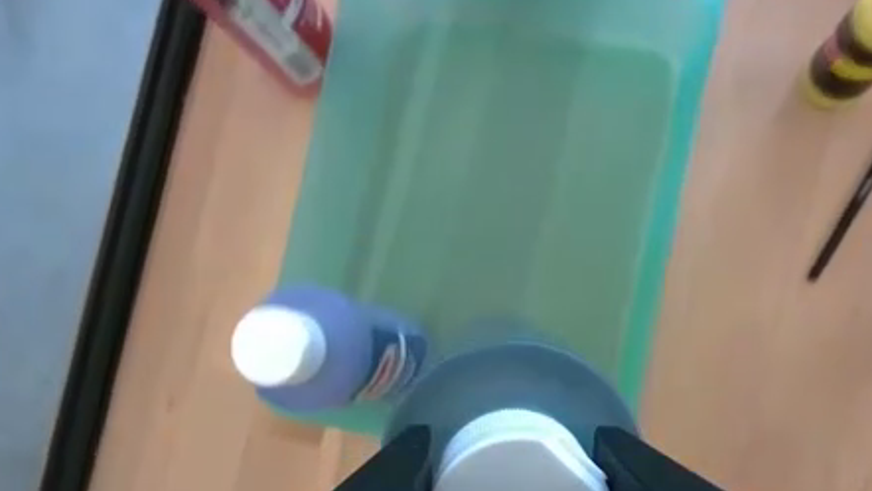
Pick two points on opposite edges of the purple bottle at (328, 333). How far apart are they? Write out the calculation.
Real span ≈ 4.6 cm
Edges: (328, 288), (328, 407)
Span in the image = 407 − 288 = 119 px
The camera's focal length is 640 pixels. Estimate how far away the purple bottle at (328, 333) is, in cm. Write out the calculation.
Distance from the camera = focal length × real span ÷ span in the image = 640 × 4.6 ÷ 119 = 24.7 cm
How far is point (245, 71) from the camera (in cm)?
40.4
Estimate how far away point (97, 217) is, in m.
1.358
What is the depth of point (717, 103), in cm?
35.4
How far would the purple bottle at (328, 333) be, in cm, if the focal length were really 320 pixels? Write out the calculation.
Distance from the camera = focal length × real span ÷ span in the image = 320 × 4.6 ÷ 119 = 12.4 cm
